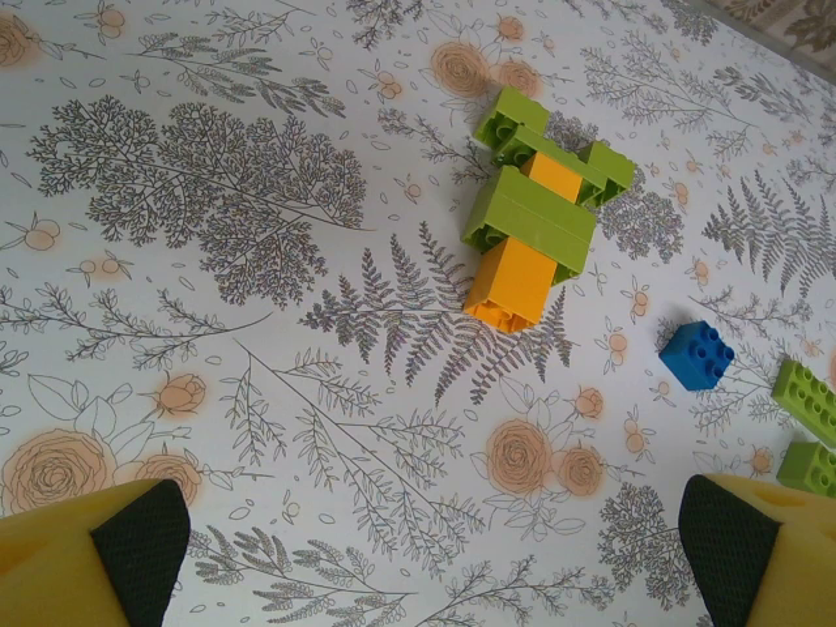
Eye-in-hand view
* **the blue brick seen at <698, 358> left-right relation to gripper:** right
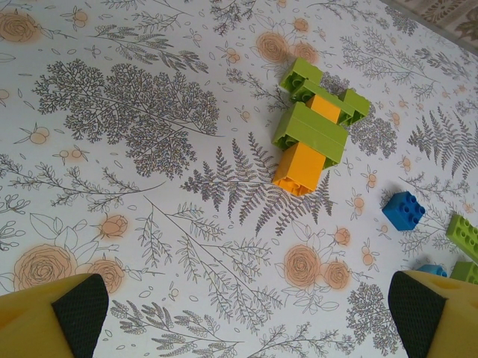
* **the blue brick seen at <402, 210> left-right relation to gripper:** right
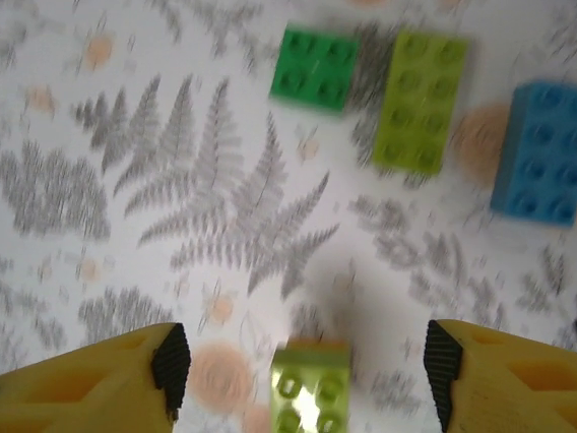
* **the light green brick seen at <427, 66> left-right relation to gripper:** right
